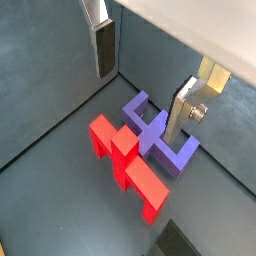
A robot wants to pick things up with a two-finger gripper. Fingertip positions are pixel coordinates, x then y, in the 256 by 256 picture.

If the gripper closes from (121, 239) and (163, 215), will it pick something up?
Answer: No

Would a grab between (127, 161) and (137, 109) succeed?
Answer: No

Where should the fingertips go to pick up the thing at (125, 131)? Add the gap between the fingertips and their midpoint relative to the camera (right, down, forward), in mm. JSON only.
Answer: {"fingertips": [[104, 164], [140, 139]], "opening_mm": 67, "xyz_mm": [-3, 27, 253]}

